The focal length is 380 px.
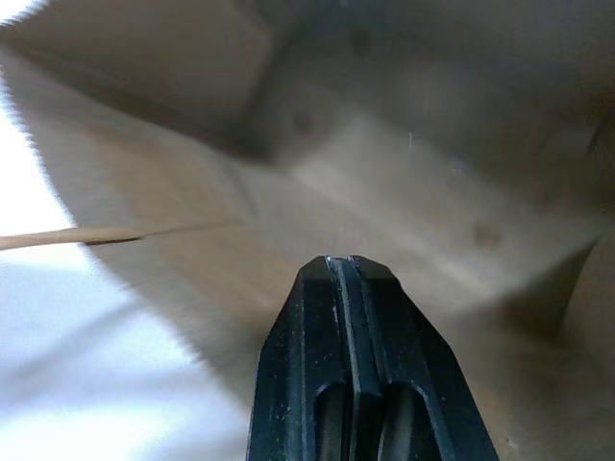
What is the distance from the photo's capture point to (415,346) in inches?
2.48

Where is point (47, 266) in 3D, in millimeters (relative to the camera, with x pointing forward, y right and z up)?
(89, -60, -9)

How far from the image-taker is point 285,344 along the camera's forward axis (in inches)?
2.46

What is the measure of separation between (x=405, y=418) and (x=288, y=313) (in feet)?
0.081

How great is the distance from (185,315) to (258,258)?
36 millimetres

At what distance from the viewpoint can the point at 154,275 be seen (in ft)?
0.275

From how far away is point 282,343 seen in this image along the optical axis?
6.3 cm

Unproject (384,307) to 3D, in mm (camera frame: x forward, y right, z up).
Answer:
(70, 15, -14)

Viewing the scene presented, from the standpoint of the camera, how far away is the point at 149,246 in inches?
3.48

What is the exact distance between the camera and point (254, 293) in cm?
9.2

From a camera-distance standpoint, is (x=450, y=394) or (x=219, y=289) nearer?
(x=450, y=394)

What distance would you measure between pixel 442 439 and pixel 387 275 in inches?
1.30

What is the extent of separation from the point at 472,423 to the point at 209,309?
53mm

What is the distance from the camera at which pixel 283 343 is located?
63 millimetres

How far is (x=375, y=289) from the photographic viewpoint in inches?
2.92
